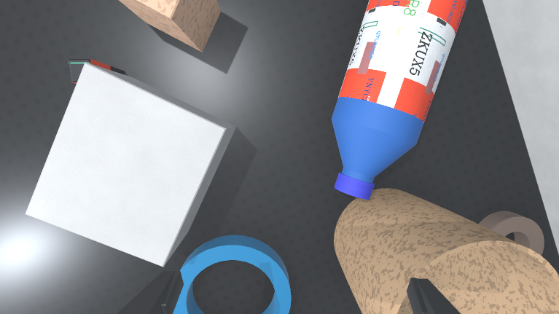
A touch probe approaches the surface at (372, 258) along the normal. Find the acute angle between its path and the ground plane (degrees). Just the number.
1
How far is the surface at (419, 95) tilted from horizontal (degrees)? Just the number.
23
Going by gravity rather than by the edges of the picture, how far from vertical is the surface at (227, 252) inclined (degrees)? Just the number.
90
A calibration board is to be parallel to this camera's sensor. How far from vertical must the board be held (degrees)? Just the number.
83
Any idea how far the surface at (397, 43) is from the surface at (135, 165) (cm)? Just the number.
18.8
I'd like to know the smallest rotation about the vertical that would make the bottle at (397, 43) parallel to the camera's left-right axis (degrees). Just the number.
73
